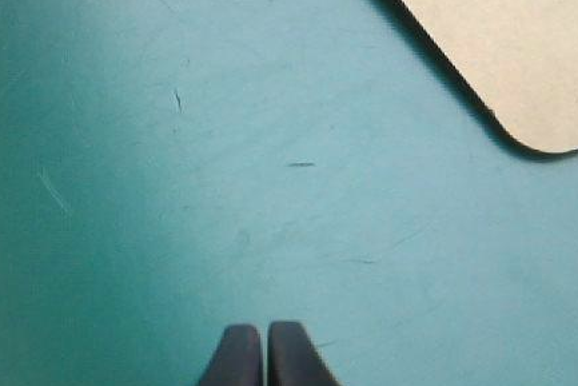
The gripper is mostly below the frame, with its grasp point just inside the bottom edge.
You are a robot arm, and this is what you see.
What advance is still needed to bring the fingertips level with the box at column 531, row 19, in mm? approx. 158 mm
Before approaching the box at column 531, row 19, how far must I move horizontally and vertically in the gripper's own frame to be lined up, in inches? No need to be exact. 4 in to the right, 2 in up
